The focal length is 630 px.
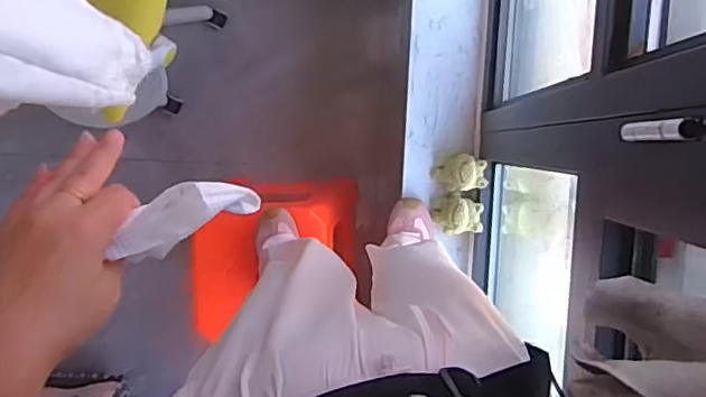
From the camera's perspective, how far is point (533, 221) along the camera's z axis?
1.260 metres

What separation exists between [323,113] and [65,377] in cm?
103.9

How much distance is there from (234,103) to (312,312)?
4.290 ft

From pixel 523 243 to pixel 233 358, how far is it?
83.4 cm

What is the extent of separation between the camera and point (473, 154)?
1.254 m

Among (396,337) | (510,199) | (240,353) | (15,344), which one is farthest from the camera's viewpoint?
(510,199)

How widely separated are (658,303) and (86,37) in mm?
327

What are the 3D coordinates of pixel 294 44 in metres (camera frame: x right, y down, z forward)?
(-0.167, -0.437, 1.776)

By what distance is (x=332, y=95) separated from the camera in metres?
1.831

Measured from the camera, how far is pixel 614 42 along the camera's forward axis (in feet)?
1.943

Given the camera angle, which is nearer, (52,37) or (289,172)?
(52,37)

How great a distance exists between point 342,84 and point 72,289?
1.548 m

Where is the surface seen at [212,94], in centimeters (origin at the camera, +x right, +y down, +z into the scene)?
(-39.3, -29.0, 175.3)

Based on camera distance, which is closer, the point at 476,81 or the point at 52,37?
the point at 52,37

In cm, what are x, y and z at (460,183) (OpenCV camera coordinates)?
(20.8, -2.9, 122.0)

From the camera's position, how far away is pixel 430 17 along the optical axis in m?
1.245

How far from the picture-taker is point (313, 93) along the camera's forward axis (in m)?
1.830

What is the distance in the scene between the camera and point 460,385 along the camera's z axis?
434 millimetres

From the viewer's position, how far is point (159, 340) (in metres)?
1.803

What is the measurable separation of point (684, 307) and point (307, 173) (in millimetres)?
1614

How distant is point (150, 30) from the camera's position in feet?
4.420

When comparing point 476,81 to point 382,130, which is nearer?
point 476,81

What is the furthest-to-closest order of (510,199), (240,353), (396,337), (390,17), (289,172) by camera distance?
(289,172), (390,17), (510,199), (240,353), (396,337)
